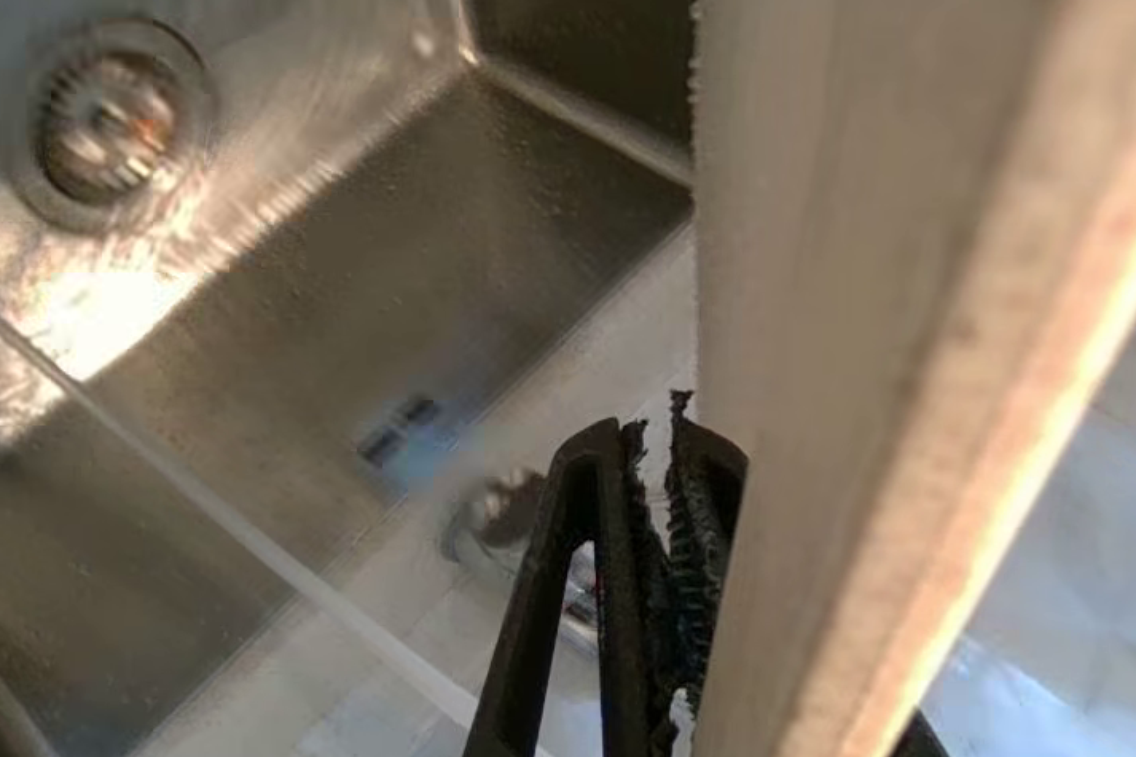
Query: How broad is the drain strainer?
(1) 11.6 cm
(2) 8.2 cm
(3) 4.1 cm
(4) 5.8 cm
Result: 1
